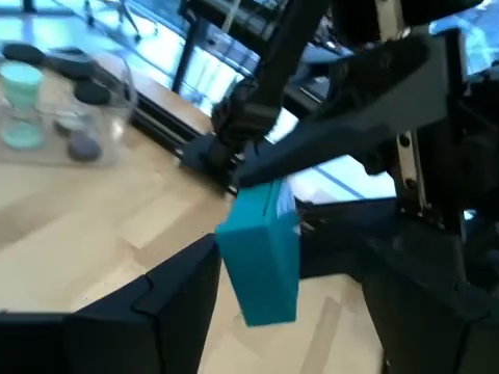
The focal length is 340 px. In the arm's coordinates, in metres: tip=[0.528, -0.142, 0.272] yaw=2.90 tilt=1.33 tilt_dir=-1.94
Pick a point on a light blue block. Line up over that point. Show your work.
Light blue block: at (259, 232)
Spot straight below the gripper: (287, 249)
Offset right in the picture ≈ -0.016 m
Offset up in the picture ≈ -0.010 m (measured in the arm's xy plane; from this camera angle, the point appears above the landing spot)
Picture right, in the arm's axes = (cos(yaw), sin(yaw)) = (cos(2.90), sin(2.90)) = (-0.971, 0.239)
Picture up, in the arm's axes = (-sin(yaw), cos(yaw)) = (-0.239, -0.971)
Move = offset right * picture right + offset up * picture up = -0.016 * (-0.971, 0.239) + (-0.010) * (-0.239, -0.971) = (0.018, 0.006) m
New position = tip + move = (0.528, -0.142) + (0.018, 0.006) = (0.546, -0.136) m
Length of the move = sqrt(0.018^2 + 0.006^2) = 0.019 m
Lined up to begin with (within 0.02 m)? 0.019 < 0.02, so yes
